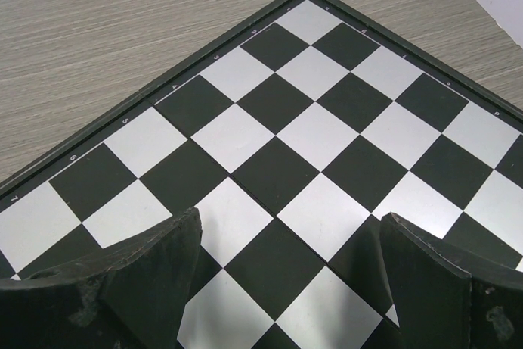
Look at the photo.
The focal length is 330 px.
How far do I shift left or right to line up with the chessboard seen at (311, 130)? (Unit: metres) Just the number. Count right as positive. +0.012
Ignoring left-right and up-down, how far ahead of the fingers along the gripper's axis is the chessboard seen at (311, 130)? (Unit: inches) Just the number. 2.6
